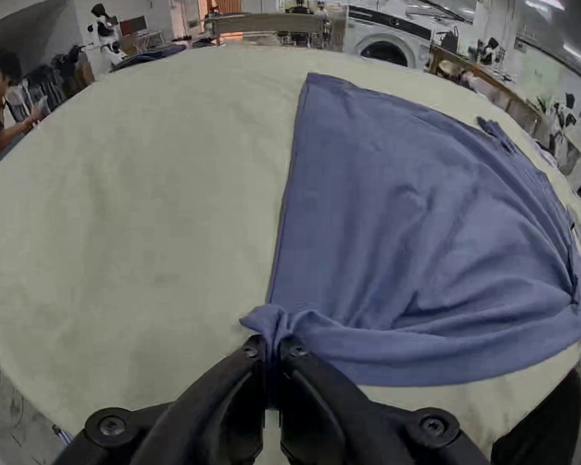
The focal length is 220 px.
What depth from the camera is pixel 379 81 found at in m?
0.44

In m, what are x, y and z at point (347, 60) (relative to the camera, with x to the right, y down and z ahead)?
(0.203, -0.569, 0.582)

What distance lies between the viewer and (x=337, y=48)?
3.773 feet

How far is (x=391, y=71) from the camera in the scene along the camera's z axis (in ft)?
1.89

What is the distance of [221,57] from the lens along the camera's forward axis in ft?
1.60

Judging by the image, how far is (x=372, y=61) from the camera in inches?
25.79

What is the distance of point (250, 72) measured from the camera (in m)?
0.38

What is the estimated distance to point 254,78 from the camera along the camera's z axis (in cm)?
35.2

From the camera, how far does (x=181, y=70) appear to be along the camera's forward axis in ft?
1.33

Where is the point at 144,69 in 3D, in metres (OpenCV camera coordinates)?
(-0.432, -0.515, 0.461)

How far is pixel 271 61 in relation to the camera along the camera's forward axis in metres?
0.46

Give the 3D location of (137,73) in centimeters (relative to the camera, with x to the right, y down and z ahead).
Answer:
(-43.2, -47.7, 43.3)
